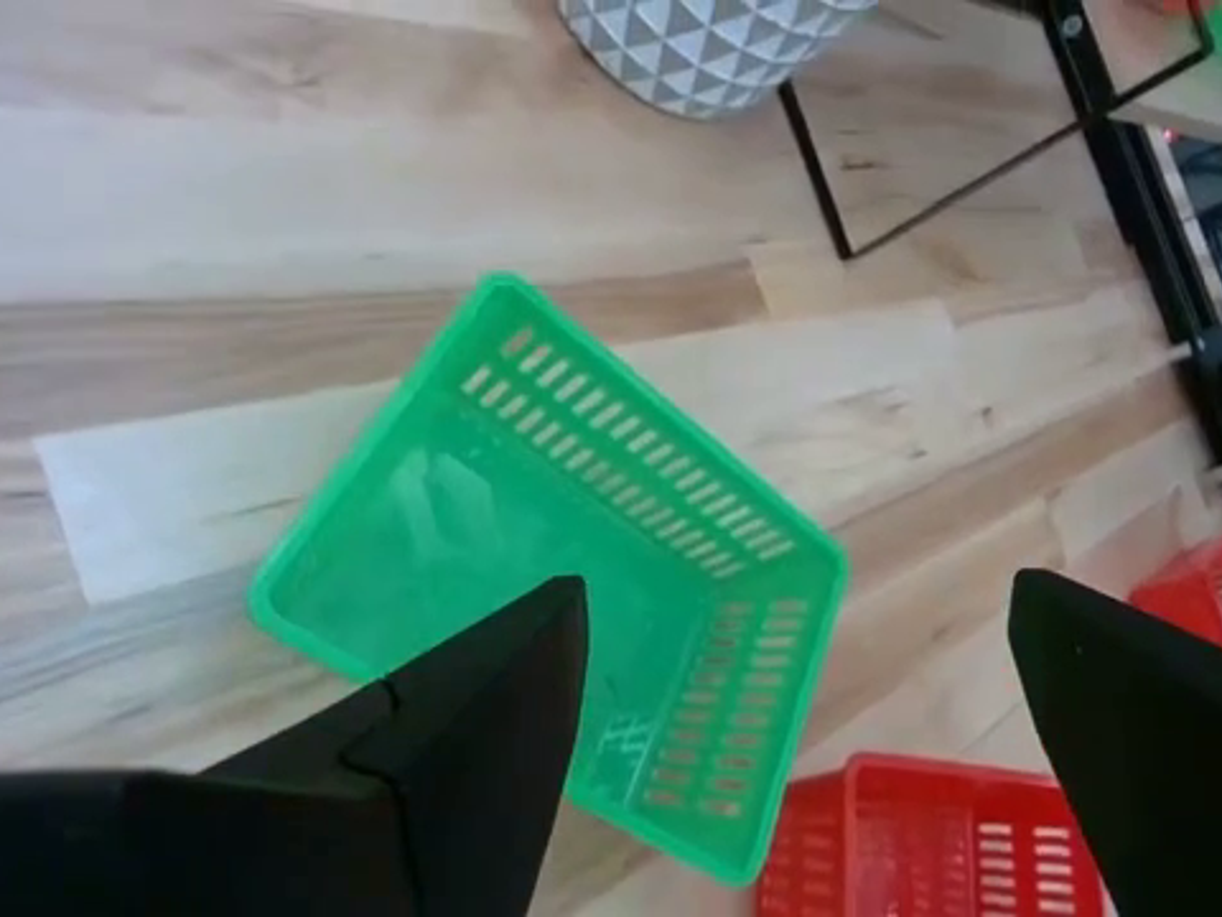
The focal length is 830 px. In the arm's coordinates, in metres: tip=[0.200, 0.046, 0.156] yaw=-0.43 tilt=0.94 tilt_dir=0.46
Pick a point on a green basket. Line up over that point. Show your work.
Green basket: pixel (525, 472)
Going straight down, the gripper lands at: (368, 685)
Gap right in the image ≈ 0.043 m
Gap up in the image ≈ 0.072 m
Image right, in the arm's axes = (cos(yaw), sin(yaw)) = (cos(-0.43), sin(-0.43)) = (0.909, -0.417)
Image up, in the arm's axes = (-sin(yaw), cos(yaw)) = (0.417, 0.909)
Move = gap right × image right + gap up × image up = 0.043 × (0.909, -0.417) + 0.072 × (0.417, 0.909) = (0.069, 0.048) m
New position = tip + move = (0.200, 0.046) + (0.069, 0.048) = (0.269, 0.094) m
Length of the move = √(0.069² + 0.048²) = 0.084 m
Already lined up (within 0.02 m)? 0.084 ≥ 0.02, so no
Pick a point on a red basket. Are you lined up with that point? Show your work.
Red basket: pixel (915, 839)
Going straight down, the gripper lands at: (368, 685)
Gap right in the image ≈ 0.230 m
Gap up in the image ≈ -0.054 m
Image right, in the arm's axes = (cos(yaw), sin(yaw)) = (cos(-0.43), sin(-0.43)) = (0.909, -0.417)
Image up, in the arm's axes = (-sin(yaw), cos(yaw)) = (0.417, 0.909)
Move = gap right × image right + gap up × image up = 0.230 × (0.909, -0.417) + (-0.054) × (0.417, 0.909) = (0.187, -0.145) m
New position = tip + move = (0.200, 0.046) + (0.187, -0.145) = (0.387, -0.099) m
Length of the move = √(0.187² + (-0.145)²) = 0.237 m
Lined up (within 0.02 m)? 0.237 ≥ 0.02, so no
